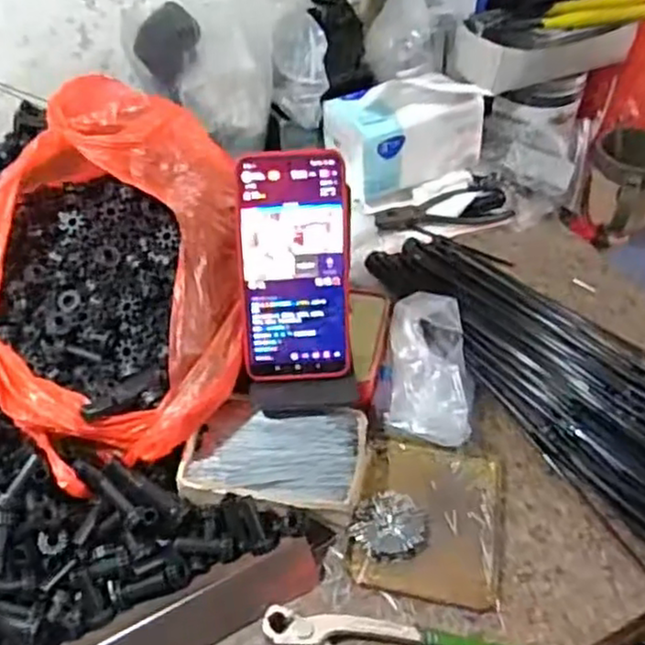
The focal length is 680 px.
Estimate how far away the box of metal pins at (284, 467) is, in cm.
50.1
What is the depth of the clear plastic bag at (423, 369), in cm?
55.2
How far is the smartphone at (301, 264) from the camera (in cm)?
48.5
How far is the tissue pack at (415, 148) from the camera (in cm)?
71.2
